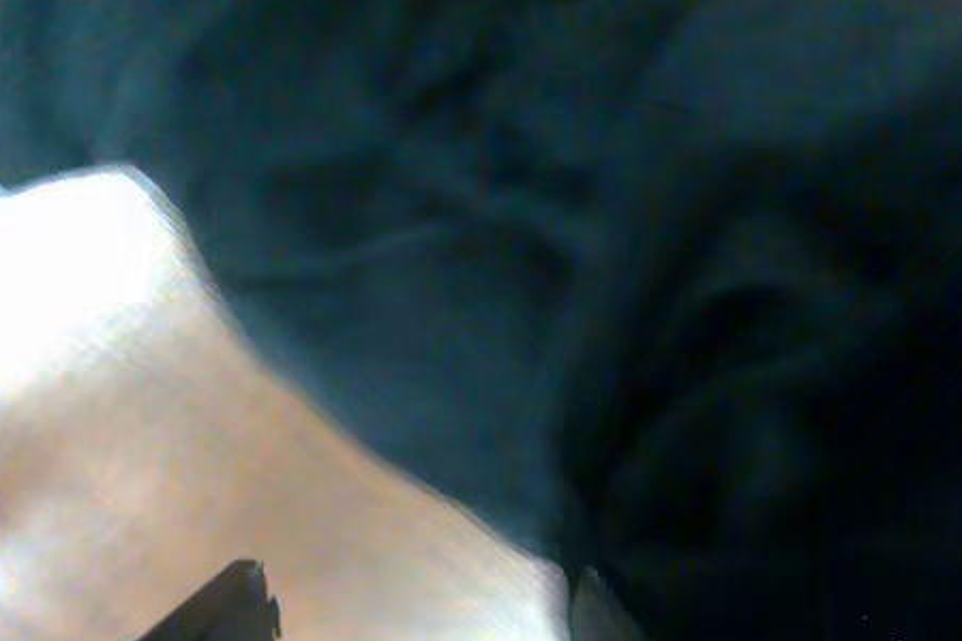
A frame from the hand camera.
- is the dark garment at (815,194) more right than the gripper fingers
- Yep
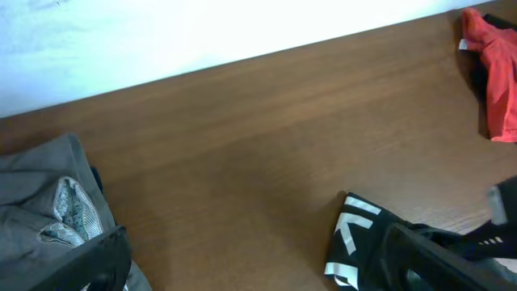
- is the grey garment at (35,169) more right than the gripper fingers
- Nope
